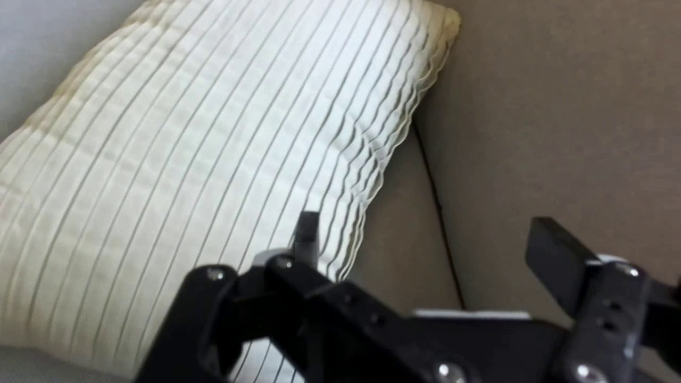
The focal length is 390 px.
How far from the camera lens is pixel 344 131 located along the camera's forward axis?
1.017ft

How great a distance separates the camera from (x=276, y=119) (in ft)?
0.930

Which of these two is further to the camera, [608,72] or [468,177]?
[468,177]

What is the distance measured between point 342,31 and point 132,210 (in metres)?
0.223

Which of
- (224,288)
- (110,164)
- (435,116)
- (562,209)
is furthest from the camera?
(435,116)

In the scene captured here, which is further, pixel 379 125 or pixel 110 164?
pixel 379 125

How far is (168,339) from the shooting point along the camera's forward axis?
85 millimetres

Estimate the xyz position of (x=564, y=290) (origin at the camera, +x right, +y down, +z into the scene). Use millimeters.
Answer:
(75, 34, 132)

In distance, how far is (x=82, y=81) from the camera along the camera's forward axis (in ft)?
0.908

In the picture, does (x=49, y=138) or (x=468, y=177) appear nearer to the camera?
(x=49, y=138)

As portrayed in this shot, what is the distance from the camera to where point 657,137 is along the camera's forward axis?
27.8cm

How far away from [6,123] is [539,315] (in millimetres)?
517

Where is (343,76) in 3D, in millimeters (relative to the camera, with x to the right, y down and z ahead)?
(1, -95, 324)

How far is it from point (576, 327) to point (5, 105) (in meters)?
0.465

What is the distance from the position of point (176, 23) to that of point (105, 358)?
243mm

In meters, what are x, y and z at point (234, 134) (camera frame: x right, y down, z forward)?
(-0.075, -0.040, 0.269)

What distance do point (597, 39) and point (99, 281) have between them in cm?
39.6

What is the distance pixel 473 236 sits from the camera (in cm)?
42.9

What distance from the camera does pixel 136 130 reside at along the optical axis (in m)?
0.255

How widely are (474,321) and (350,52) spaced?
0.286 metres

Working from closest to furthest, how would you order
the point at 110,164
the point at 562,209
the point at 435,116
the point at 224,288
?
the point at 224,288 < the point at 110,164 < the point at 562,209 < the point at 435,116

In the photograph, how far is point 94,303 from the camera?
233 mm

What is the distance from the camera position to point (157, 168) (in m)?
0.249
